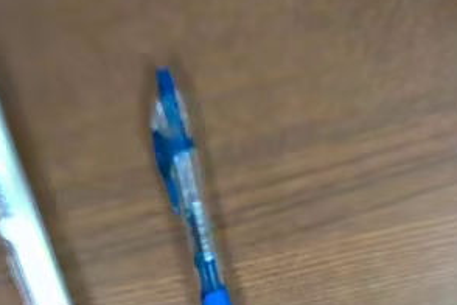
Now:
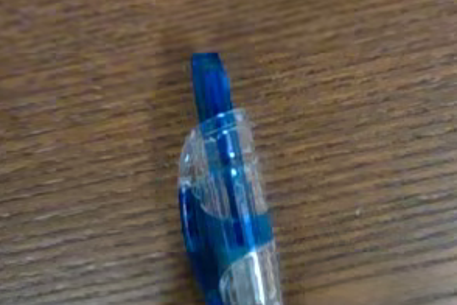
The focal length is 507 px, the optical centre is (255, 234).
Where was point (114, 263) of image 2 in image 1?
[121, 169]
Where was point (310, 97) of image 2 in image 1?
[210, 87]
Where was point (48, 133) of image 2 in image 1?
[92, 108]
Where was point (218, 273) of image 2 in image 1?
[170, 169]
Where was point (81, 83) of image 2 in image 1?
[108, 85]
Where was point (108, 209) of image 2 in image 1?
[119, 142]
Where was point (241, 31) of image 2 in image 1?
[178, 60]
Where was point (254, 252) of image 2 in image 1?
[185, 152]
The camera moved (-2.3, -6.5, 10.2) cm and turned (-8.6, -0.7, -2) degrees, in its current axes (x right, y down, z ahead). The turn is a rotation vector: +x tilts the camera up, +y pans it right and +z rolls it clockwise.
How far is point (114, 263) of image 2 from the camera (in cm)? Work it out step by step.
Same point in image 1: (121, 169)
Lens distortion: small
Without the rotation = (121, 169) rotated by (8.6, 0.7, 2) degrees = (127, 85)
Disparity in y = 85 - 263 = -178 px
Pixels from centre = 85 - 234 = -149 px
Depth = (focal length * move down - pixels from centre * move ahead) / disparity = (507 * (-6.5) - (-149) * 10.2) / (-178) = (-3295.5 - (-1519.8)) / (-178) = -1775.7 / (-178) = 10.0 cm
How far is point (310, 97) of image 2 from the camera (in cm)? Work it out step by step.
Same point in image 1: (210, 87)
Lens distortion: small
Without the rotation = (210, 87) rotated by (8.6, 0.7, 2) degrees = (221, -1)
Disparity in y = -1 - 97 = -98 px
Pixels from centre = -1 - 234 = -235 px
Depth = (focal length * move down - pixels from centre * move ahead) / disparity = (507 * (-6.5) - (-235) * 10.2) / (-98) = (-3295.5 - (-2397)) / (-98) = -898.5 / (-98) = 9.2 cm
